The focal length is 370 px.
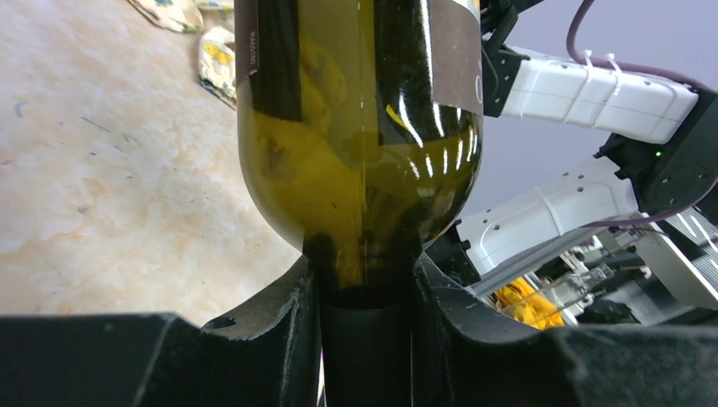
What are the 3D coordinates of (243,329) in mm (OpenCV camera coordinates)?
(-22, 23, 67)

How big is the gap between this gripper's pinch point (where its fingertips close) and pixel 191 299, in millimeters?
229

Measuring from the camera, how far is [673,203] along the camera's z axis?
0.391m

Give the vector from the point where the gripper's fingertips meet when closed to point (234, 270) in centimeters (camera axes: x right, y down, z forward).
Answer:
(-13.0, 4.8, 21.6)

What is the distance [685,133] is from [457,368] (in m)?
0.419

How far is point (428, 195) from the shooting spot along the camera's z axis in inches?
3.57

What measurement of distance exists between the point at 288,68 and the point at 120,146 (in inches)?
13.57

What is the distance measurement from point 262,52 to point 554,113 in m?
0.335

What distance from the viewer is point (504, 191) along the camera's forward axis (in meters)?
0.766

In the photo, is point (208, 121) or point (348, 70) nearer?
point (348, 70)

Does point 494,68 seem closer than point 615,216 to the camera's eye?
Yes

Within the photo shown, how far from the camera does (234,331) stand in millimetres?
66

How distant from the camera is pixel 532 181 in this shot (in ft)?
2.442

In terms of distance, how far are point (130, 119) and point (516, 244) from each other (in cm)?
45.5

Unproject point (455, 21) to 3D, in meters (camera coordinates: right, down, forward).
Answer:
(0.023, -0.046, 0.092)

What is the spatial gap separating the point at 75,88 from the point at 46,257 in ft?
0.626

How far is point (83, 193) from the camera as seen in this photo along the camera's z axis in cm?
29.4

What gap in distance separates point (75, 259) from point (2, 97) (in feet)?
0.501

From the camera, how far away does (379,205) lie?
0.088 meters

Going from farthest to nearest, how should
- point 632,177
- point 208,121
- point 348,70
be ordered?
point 208,121, point 632,177, point 348,70

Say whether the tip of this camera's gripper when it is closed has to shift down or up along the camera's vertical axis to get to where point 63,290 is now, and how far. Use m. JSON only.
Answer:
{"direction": "down", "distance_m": 0.039}

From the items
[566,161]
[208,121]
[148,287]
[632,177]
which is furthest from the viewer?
[566,161]

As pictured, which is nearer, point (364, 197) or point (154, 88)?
point (364, 197)

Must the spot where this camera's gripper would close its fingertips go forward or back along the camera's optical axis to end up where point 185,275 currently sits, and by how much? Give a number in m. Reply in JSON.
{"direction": "forward", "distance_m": 0.171}

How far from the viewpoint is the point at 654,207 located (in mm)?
392

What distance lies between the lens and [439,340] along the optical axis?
0.255 ft

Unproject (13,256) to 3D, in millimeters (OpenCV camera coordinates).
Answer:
(-228, 34, 235)
